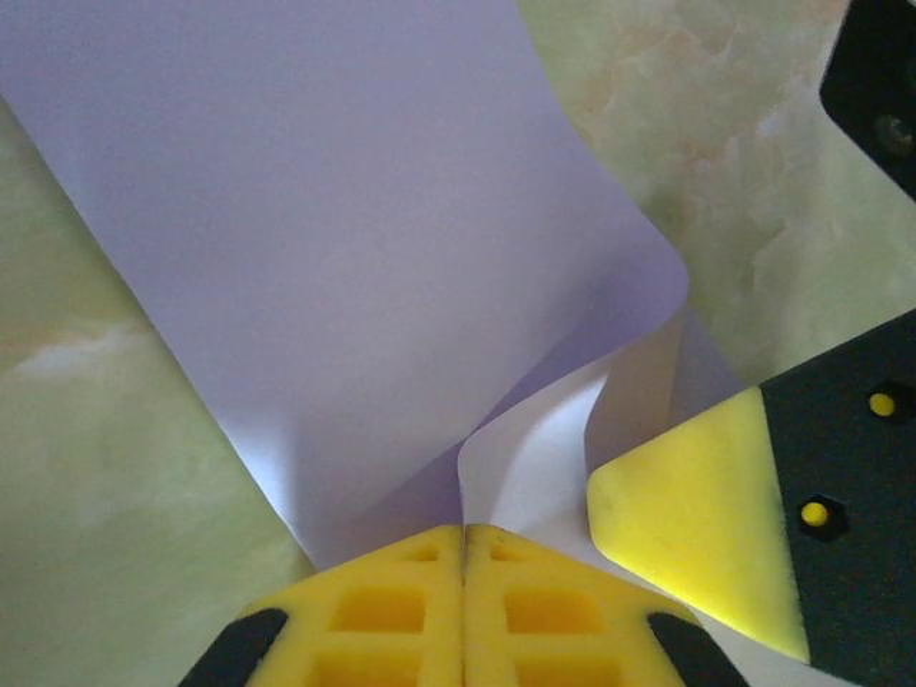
What distance along the pointing axis separates the jaws from the paper at <348, 201>?
[1] 65 millimetres
[2] 35 millimetres
=> [2]
Is the arm lined up on the paper at <348, 201>, give or take 30 millimetres?
[1] Yes
[2] No
=> [2]
